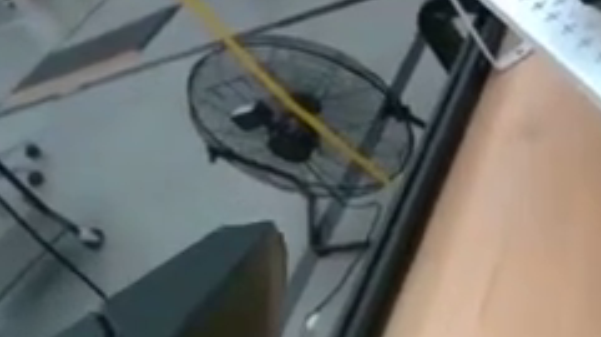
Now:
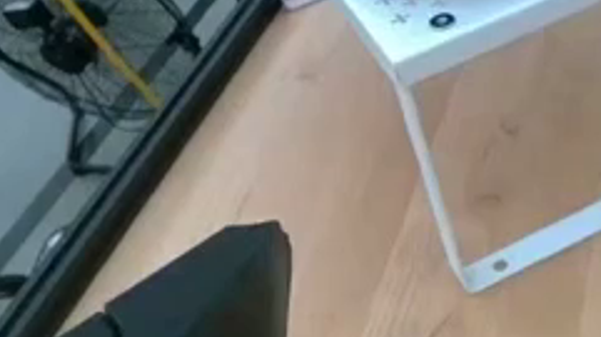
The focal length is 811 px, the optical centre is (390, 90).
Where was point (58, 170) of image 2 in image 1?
[303, 255]
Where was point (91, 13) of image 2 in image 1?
[306, 103]
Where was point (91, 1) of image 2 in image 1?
[304, 91]
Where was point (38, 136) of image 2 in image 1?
[279, 224]
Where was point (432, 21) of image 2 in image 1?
out of view
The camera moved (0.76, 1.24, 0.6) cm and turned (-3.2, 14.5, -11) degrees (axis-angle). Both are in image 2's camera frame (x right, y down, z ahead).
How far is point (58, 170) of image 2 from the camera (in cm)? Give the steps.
Match in image 1: (303, 255)
Lens distortion: small
With the camera's turn undone = (303, 255) rotated by (3.2, -14.5, 11) degrees = (60, 177)
Parallax in y = 177 - 170 = 7 px, too small to triangulate
Depth by eye ≈ 197.2 cm
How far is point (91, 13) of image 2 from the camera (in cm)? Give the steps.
Match in image 1: (306, 103)
Lens distortion: small
With the camera's turn undone = (306, 103) rotated by (3.2, -14.5, 11) degrees = (93, 19)
Parallax in y = 19 - 13 = 6 px, too small to triangulate
Depth by eye ≈ 172.0 cm
